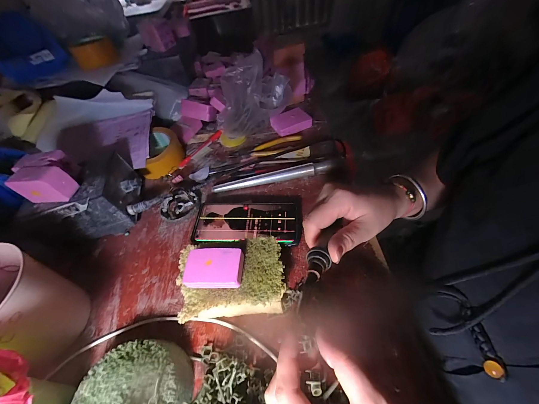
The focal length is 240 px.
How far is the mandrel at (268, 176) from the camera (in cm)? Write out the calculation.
Endpoints: (212, 188), (340, 163)
Actual size ≈ 23.8 cm
Apparent size = √((340 - 212)² + (188 - 163)²) = 130 px
Distance = focal length × actual size / apparent size = 240 × 23.8 / 130 = 43.9 cm
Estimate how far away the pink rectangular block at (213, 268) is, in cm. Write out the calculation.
Endpoints: (184, 268), (243, 268)
Actual size ≈ 7.1 cm
Apparent size = 243 - 184 = 59 px
Distance = focal length × actual size / apparent size = 240 × 7.1 / 59 = 28.9 cm
